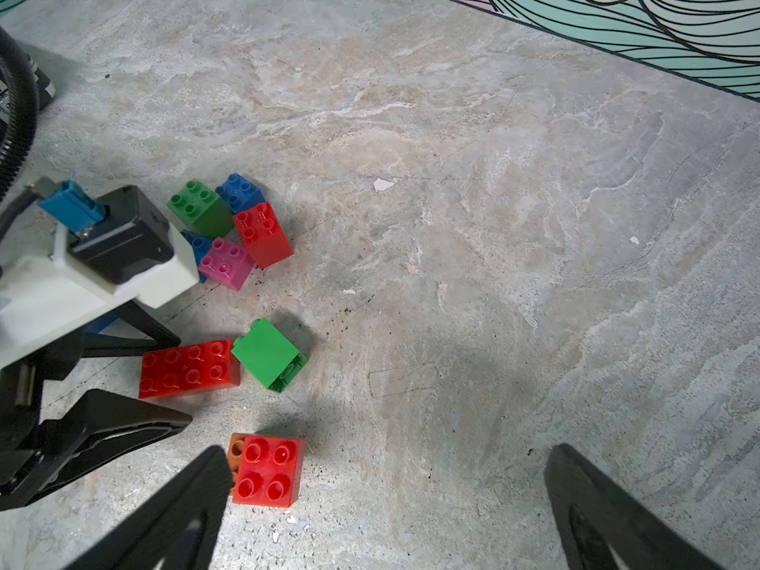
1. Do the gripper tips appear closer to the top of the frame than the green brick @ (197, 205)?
No.
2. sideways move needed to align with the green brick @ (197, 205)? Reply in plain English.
Looks like 0.154 m to the left.
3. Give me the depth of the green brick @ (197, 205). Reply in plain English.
Roughly 0.267 m.
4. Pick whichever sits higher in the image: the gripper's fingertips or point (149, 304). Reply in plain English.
Point (149, 304) is higher in the image.
